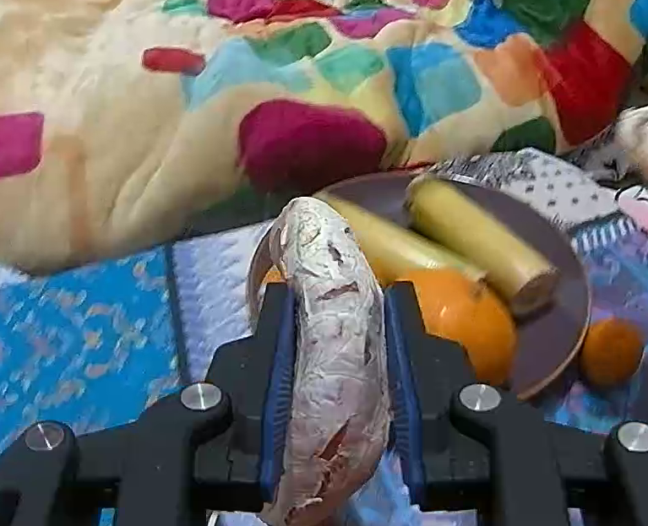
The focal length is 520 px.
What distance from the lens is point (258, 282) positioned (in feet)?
0.96

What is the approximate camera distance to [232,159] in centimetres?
48.2

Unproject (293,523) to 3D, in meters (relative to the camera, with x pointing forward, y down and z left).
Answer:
(0.104, 0.058, 0.007)

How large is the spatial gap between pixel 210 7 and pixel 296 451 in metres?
0.90

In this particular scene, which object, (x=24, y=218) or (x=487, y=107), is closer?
(x=24, y=218)

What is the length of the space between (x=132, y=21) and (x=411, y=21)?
434mm

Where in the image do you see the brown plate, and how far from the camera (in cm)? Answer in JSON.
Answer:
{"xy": [569, 269], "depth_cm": 28.9}

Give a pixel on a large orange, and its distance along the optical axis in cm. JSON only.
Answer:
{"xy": [465, 320], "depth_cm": 20.9}

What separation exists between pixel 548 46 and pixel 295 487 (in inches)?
28.34

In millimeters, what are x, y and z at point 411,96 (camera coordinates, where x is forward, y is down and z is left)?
(588, -196, -104)

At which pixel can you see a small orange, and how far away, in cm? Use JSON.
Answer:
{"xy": [612, 354], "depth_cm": 23.7}

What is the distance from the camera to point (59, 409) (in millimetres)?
252

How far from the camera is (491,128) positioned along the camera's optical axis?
0.57 meters

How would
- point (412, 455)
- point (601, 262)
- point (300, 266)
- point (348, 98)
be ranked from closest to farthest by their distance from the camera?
point (412, 455) < point (300, 266) < point (601, 262) < point (348, 98)

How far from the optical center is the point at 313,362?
0.11 metres

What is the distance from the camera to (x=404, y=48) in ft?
2.02

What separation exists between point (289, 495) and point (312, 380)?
2.6 cm

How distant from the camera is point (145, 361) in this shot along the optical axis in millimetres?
279

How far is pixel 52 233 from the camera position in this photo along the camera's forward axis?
46.3cm

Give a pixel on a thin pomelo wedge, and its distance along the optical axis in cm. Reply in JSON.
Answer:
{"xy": [338, 366], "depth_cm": 10.9}

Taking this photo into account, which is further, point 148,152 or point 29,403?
point 148,152

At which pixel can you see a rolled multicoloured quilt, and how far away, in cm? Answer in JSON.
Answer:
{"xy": [258, 79], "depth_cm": 51.5}
